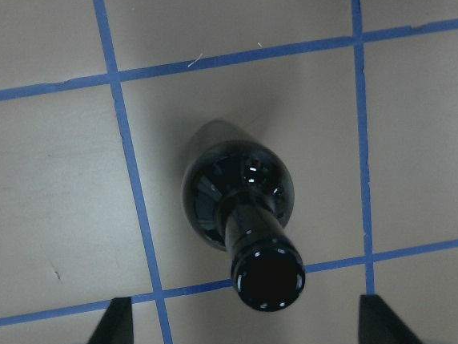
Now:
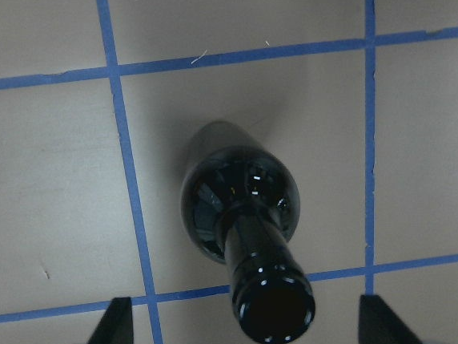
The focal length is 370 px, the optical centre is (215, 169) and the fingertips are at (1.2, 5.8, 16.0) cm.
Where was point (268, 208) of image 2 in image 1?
[263, 195]
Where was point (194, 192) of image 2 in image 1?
[195, 186]
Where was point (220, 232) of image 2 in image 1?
[220, 219]
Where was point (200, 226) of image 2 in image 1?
[201, 217]
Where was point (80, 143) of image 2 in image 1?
[84, 147]
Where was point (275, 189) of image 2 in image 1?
[270, 179]
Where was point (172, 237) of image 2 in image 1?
[177, 234]
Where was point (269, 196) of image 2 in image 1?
[264, 185]
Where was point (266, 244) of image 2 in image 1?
[260, 224]
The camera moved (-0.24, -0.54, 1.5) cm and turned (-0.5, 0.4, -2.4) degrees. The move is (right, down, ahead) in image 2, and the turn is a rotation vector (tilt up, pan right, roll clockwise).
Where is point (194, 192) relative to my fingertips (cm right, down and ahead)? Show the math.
Match in image 1: (195, 186)
Lens distortion: small
Without the rotation = (195, 186) rotated by (0.5, -0.4, 2.4) degrees = (192, 182)
Parallax in y = 182 - 192 = -10 px
Pixels from centre = 182 - 169 = 13 px
Depth = (focal length * move down - pixels from centre * move ahead) / parallax = (370 * (-0.54) - 13 * 1.5) / (-10) = (-199.8 - 19.5) / (-10) = -219.3 / (-10) = 21.9 cm
Right of the camera = (x - centre x) * depth / focal length = (194 - 215) * 21.9 / 370 = -1.2 cm
Down from the camera = (y - centre y) * depth / focal length = (192 - 169) * 21.9 / 370 = 1.4 cm
Offset = (right, down, depth) - fingertips = (-1.2, 1.4, 21.9) - (1.2, 5.8, 16.0) = (-2.4, -4.4, 5.9) cm
Would the fingertips close on that exact spot? no
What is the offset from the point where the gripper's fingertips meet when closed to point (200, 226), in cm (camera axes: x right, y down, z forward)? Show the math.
Match in image 1: (201, 217)
Lens distortion: small
Without the rotation = (201, 217) rotated by (0.5, -0.4, 2.4) degrees = (197, 213)
Parallax in y = 213 - 226 = -13 px
Pixels from centre = 213 - 169 = 44 px
Depth = (focal length * move down - pixels from centre * move ahead) / parallax = (370 * (-0.54) - 44 * 1.5) / (-13) = (-199.8 - 66) / (-13) = -265.8 / (-13) = 20.4 cm
Right of the camera = (x - centre x) * depth / focal length = (200 - 215) * 20.4 / 370 = -0.8 cm
Down from the camera = (y - centre y) * depth / focal length = (226 - 169) * 20.4 / 370 = 3.1 cm
Offset = (right, down, depth) - fingertips = (-0.8, 3.1, 20.4) - (1.2, 5.8, 16.0) = (-2.0, -2.7, 4.4) cm
Would the fingertips close on that exact spot? no
